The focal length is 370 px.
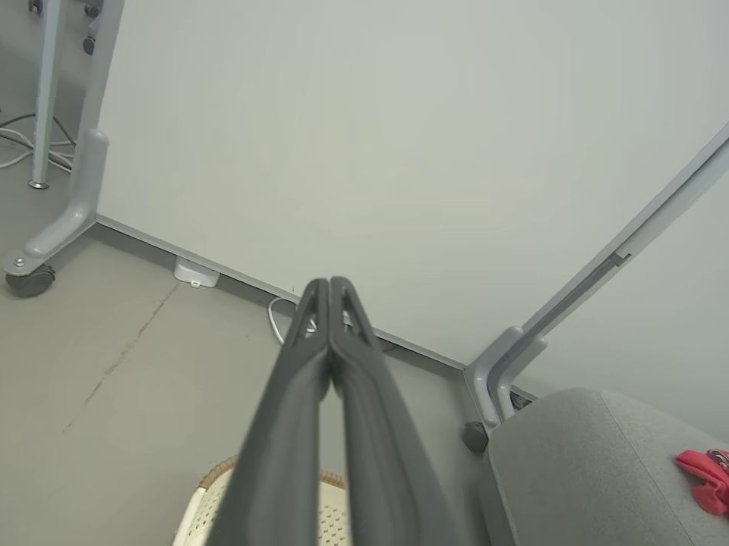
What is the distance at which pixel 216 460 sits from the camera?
1.820 feet

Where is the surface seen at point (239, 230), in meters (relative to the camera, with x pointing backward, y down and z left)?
(-0.730, -0.087, 0.249)

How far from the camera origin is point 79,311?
613 millimetres

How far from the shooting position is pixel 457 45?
1.860ft

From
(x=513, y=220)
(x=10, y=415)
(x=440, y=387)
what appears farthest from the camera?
(x=440, y=387)

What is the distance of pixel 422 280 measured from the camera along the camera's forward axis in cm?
81.5

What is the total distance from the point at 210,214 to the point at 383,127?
0.368m

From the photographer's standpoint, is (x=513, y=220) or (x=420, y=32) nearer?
(x=420, y=32)

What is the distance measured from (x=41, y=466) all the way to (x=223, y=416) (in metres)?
0.248

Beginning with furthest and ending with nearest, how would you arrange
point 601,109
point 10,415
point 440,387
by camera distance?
point 440,387 > point 601,109 > point 10,415

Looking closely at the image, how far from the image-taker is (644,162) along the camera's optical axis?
0.685 metres

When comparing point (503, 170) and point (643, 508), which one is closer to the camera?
point (643, 508)

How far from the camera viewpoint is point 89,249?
28.45 inches

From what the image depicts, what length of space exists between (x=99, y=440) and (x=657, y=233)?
105.2cm

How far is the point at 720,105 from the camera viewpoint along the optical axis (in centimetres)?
62.9

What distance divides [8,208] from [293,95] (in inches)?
25.12

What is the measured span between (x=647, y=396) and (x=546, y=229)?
2.179 ft

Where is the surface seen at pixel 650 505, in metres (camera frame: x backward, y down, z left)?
(-0.466, 0.288, -0.353)

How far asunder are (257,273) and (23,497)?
50.0cm

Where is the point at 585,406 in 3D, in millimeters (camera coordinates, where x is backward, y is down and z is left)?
(-612, 215, -353)

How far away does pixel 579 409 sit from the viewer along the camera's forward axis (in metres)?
0.611

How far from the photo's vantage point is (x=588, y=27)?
1.835ft

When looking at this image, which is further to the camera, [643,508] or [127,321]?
[127,321]
